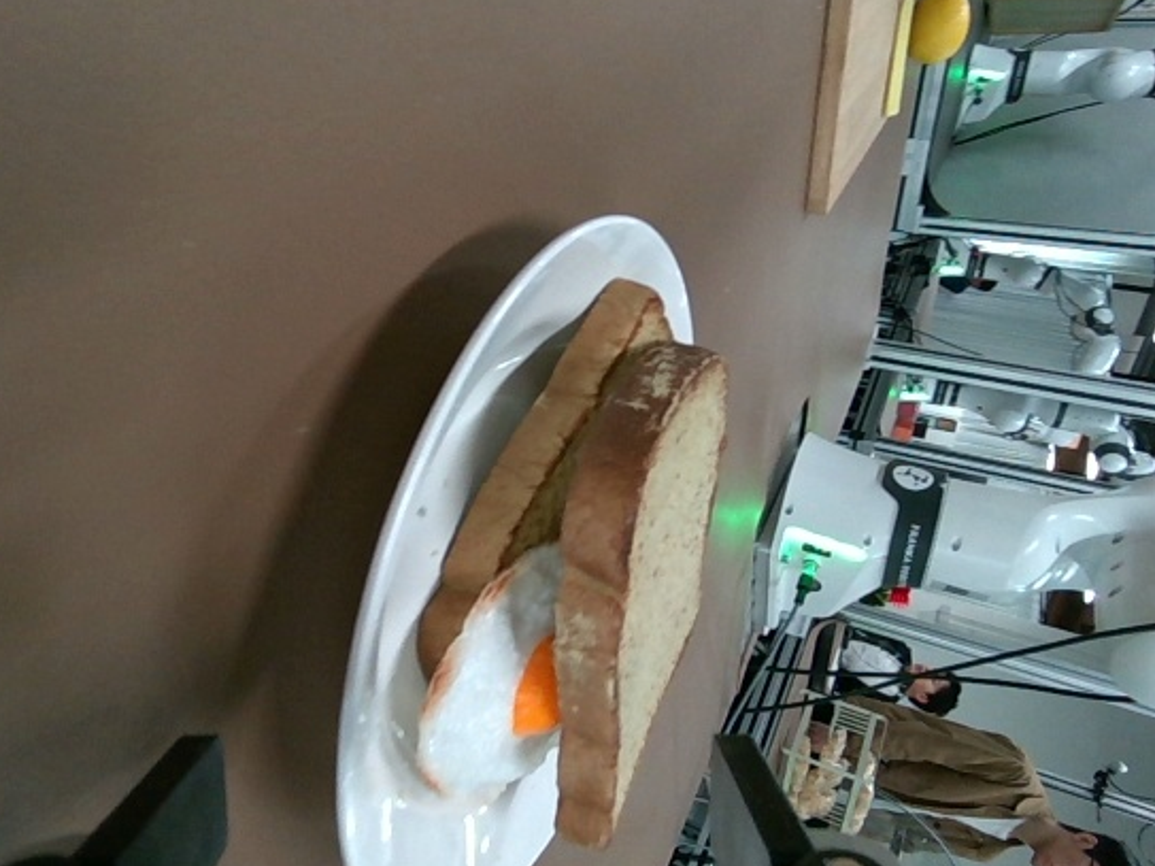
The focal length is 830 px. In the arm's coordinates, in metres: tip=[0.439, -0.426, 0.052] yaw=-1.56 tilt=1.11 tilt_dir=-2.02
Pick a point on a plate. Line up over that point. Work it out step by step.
Plate: pixel (432, 862)
Spot straight below the gripper: (263, 660)
Gap right in the picture ≈ 0.025 m
Gap up in the picture ≈ -0.092 m
Picture right, in the arm's axes = (cos(yaw), sin(yaw)) = (cos(-1.56), sin(-1.56)) = (0.011, -1.000)
Picture up, in the arm's axes = (-sin(yaw), cos(yaw)) = (1.000, 0.011)
Move = gap right · picture right + gap up · picture up = 0.025 · (0.011, -1.000) + (-0.092) · (1.000, 0.011) = (-0.092, -0.026) m
Target = tip + move = (0.439, -0.426) + (-0.092, -0.026) = (0.347, -0.452) m
Length of the move = √((-0.092)² + (-0.026)²) = 0.096 m
Lined up before moving (within 0.02 m)? 0.096 ≥ 0.02, so no
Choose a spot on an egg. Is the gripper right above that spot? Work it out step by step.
Egg: pixel (488, 718)
Spot straight below the gripper: (263, 660)
Gap right in the picture ≈ 0.050 m
Gap up in the picture ≈ -0.053 m
Picture right, in the arm's axes = (cos(yaw), sin(yaw)) = (cos(-1.56), sin(-1.56)) = (0.011, -1.000)
Picture up, in the arm's axes = (-sin(yaw), cos(yaw)) = (1.000, 0.011)
Move = gap right · picture right + gap up · picture up = 0.050 · (0.011, -1.000) + (-0.053) · (1.000, 0.011) = (-0.052, -0.051) m
Target = tip + move = (0.439, -0.426) + (-0.052, -0.051) = (0.387, -0.477) m
Length of the move = √((-0.052)² + (-0.051)²) = 0.073 m
Lined up (within 0.02 m)? 0.073 ≥ 0.02, so no
